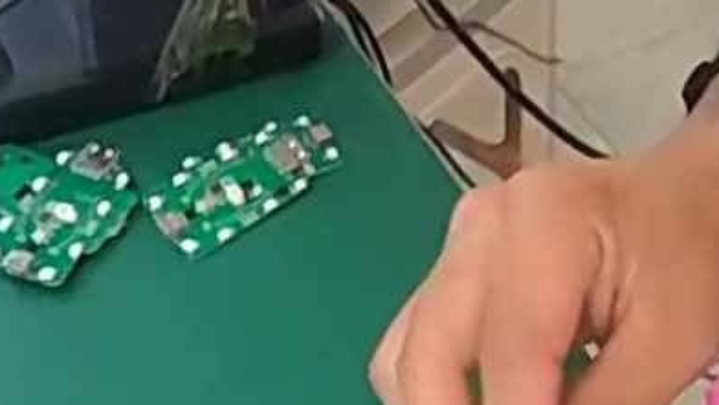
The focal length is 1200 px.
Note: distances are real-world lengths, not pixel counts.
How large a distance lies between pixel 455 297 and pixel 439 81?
0.66 meters

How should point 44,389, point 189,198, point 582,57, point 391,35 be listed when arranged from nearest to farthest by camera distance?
1. point 44,389
2. point 189,198
3. point 391,35
4. point 582,57

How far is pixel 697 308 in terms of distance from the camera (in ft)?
1.00

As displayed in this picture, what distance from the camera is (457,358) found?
30.4cm

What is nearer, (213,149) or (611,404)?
(611,404)

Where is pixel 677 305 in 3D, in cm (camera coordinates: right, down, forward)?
(8.1, 2.6, 30.6)

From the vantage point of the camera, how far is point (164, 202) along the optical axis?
44.2cm

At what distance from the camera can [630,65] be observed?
155.9 cm

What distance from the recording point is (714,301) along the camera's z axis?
30.8cm

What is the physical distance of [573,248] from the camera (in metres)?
0.29

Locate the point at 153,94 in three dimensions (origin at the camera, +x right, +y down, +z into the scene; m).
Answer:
(-0.083, -0.043, 0.481)

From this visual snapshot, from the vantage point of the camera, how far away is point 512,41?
3.272ft

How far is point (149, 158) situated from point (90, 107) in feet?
0.12

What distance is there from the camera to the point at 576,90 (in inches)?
60.48

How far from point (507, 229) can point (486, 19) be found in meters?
0.69

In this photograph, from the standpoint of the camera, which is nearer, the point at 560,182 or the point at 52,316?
the point at 560,182

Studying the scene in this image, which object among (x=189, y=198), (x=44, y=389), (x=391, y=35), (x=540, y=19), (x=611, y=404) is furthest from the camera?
(x=540, y=19)

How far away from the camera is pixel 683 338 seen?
0.30 m

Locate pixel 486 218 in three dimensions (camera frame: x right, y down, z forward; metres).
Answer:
(0.033, 0.004, 0.311)

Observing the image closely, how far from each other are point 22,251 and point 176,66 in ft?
0.33

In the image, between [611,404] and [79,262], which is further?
[79,262]

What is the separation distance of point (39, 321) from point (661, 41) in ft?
4.33

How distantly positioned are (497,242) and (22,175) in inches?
8.57
